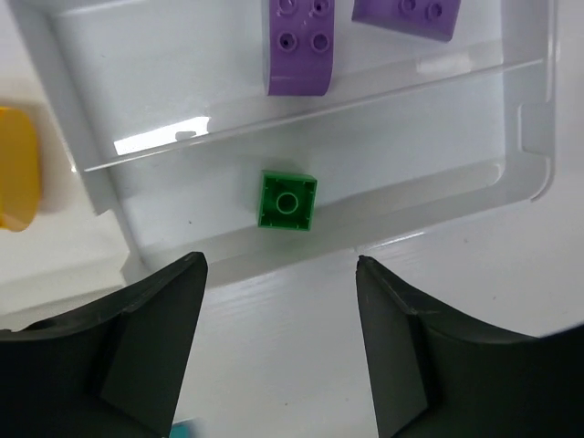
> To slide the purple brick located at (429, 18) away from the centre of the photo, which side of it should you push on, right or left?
left
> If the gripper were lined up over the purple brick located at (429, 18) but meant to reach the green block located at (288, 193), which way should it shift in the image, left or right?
left
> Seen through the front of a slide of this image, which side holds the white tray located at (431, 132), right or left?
right
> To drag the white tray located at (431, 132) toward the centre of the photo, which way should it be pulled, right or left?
left
